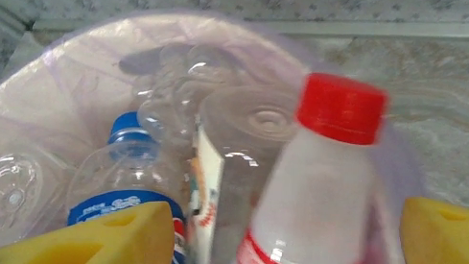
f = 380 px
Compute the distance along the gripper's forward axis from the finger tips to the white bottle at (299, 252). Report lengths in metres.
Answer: 0.016 meters
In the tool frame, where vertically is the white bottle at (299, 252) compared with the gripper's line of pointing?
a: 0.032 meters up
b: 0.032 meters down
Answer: b
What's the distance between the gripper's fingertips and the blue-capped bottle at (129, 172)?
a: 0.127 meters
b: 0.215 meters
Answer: a
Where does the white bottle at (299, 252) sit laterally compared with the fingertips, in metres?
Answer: 0.004 meters right
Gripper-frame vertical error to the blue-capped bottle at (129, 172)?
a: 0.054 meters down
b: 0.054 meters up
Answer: a
